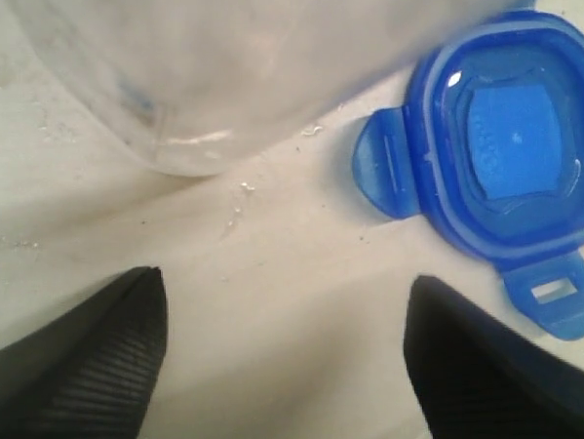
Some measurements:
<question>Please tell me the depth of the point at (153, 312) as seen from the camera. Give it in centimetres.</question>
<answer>~11.8 cm.</answer>
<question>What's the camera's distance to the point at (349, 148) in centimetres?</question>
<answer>~14.8 cm.</answer>
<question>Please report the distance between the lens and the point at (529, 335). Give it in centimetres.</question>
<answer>~16.8 cm.</answer>
